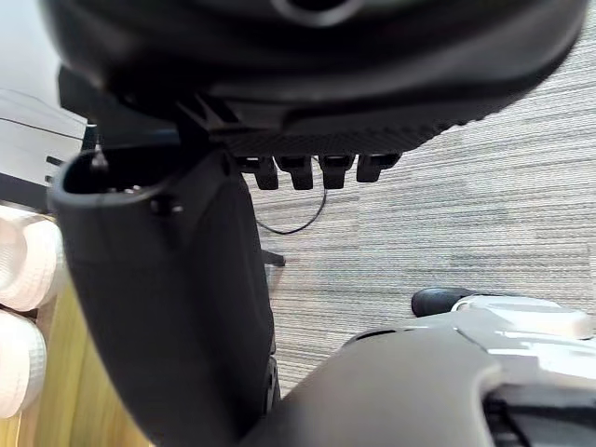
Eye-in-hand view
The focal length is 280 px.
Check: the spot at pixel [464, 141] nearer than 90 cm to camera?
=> yes
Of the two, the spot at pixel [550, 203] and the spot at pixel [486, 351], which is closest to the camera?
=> spot at pixel [486, 351]
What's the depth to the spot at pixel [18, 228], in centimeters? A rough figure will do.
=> 26
